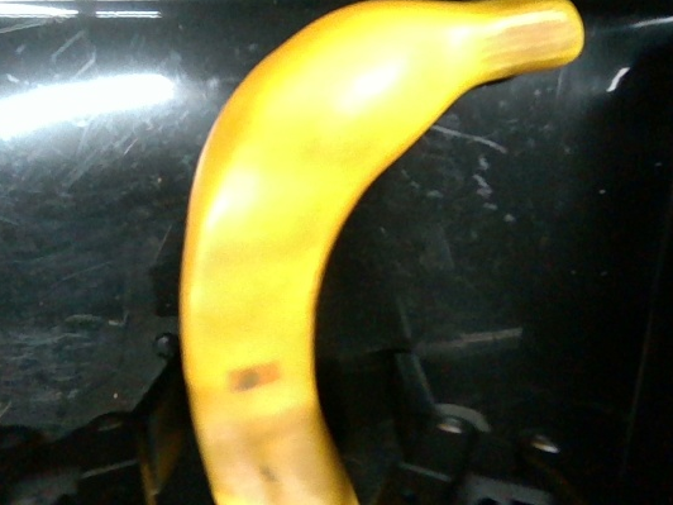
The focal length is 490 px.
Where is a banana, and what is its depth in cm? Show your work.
Position in the image: (294, 265)
Opposite edges: (206, 475), (440, 1)
Size in pixels = √((440 - 206)² + (475 - 1)²) = 529 px
Actual size ≈ 12.9 cm
Depth = focal length × actual size / size in pixels = 490 × 12.9 / 529 = 11.9 cm
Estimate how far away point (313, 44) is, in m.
0.105
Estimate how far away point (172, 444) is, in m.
0.138
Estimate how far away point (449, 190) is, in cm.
14.1
